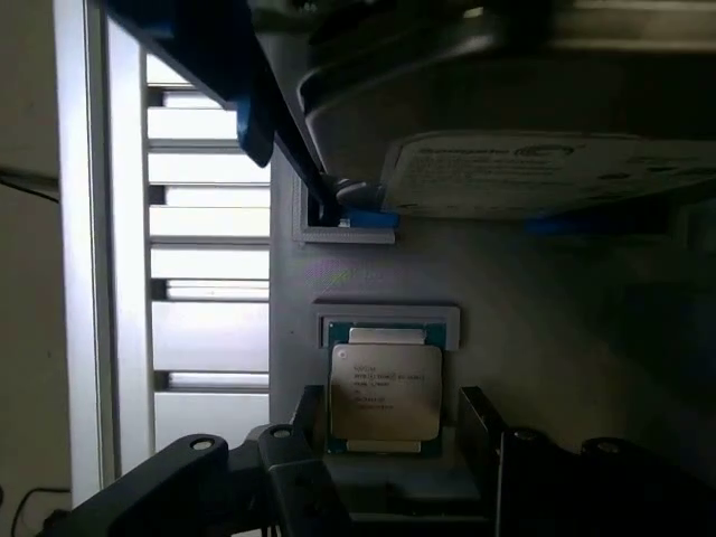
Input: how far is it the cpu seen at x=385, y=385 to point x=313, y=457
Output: 7.8 cm
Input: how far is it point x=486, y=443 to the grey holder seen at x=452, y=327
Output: 6.0 cm
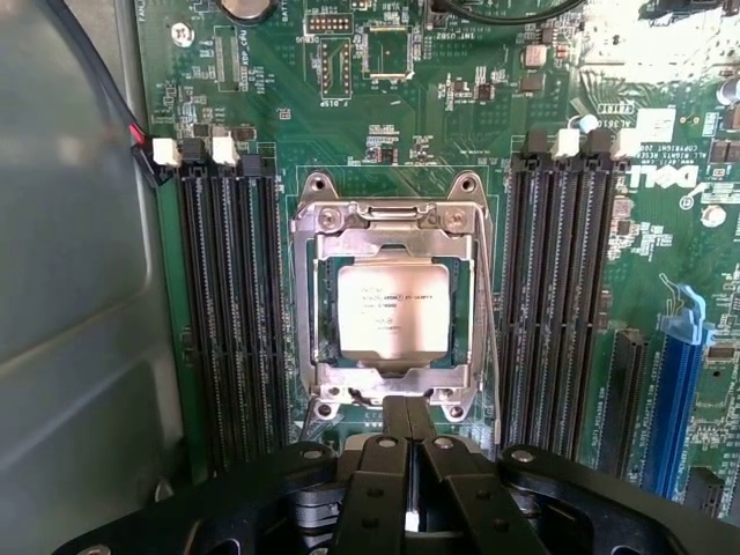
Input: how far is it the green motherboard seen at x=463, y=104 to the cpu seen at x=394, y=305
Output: 7.7 cm
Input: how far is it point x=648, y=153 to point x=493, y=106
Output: 6.0 cm
